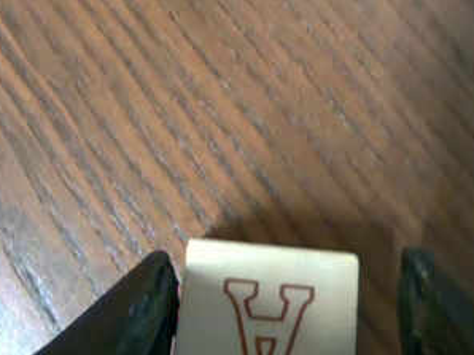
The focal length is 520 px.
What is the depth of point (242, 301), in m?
0.08
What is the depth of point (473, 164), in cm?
12.8
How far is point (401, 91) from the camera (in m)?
0.13
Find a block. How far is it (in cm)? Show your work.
Pixel: (266, 338)
Endpoints: (180, 315), (355, 323)
Apparent size = √((355 − 180)² + (323 − 315)²) = 175 px
Real size ≈ 2.8 cm
Depth = focal length × real size / apparent size = 520 × 2.8 / 175 = 8.3 cm
